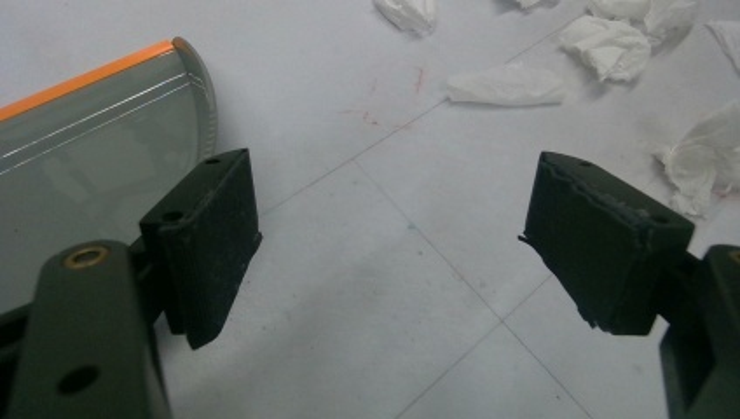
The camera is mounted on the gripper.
<question>Estimate the distance between the camera and the spot at pixel x=582, y=227. Give it in inches. Format: JSON</question>
<answer>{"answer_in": 3.3}</answer>
<question>What's the depth to the spot at pixel x=685, y=102? Give it in inches. Format: JSON</question>
<answer>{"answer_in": 7.5}</answer>
<question>Give me the direct distance from the spot at pixel x=461, y=91 to the dustpan seen at x=95, y=166. Give it in inches. Format: JSON</question>
<answer>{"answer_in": 7.0}</answer>
<question>Could you work out the distance between the spot at pixel x=362, y=384 and the spot at pixel x=398, y=131? Give it in inches. Format: JSON</question>
<answer>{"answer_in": 4.4}</answer>
<question>Find the distance between the spot at pixel x=362, y=384 and the camera. Give it in inches. Format: JSON</question>
<answer>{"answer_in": 5.2}</answer>
